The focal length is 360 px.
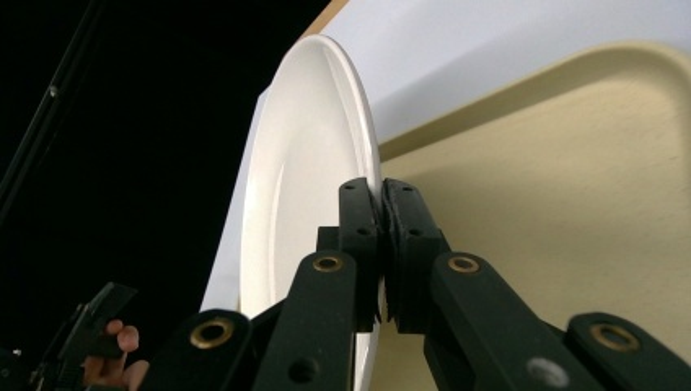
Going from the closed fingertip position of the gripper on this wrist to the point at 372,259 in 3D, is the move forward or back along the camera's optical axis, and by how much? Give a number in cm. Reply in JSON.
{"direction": "back", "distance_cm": 3.4}

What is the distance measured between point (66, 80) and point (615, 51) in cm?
123.4

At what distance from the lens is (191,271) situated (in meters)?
1.10

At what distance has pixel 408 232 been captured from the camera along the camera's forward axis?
0.253 ft

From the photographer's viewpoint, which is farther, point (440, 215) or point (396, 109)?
point (396, 109)

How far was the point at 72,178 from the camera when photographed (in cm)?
96.3

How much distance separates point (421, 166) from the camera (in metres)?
0.22

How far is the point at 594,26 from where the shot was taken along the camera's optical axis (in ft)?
0.51

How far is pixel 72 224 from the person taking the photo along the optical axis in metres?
0.96

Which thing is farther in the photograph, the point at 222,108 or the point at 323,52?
the point at 222,108

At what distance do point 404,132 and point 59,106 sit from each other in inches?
44.11

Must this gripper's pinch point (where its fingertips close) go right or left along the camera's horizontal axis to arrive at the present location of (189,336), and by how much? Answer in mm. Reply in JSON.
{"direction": "left", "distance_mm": 33}

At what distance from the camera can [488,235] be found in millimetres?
165

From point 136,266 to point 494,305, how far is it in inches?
46.09

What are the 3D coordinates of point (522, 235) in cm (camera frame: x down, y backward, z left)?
(1.7, -15.1, -7.6)

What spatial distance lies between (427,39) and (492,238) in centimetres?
16.5

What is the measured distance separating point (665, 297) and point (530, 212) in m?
0.05

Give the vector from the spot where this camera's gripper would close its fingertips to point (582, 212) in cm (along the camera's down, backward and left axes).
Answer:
(0.0, -2.0, -8.1)

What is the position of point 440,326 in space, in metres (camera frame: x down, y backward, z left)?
(0.026, -0.070, -0.019)

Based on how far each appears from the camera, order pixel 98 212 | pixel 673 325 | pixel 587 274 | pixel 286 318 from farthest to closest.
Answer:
pixel 98 212
pixel 587 274
pixel 673 325
pixel 286 318

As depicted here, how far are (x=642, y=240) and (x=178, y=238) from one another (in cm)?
114.8

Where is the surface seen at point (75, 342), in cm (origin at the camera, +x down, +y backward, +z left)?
(12.7, -30.1, 23.0)

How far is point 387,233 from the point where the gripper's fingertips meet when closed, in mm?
22

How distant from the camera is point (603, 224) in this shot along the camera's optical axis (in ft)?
0.41

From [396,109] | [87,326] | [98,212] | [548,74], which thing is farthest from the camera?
[98,212]

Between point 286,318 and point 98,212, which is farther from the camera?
point 98,212

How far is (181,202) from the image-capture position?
1091mm
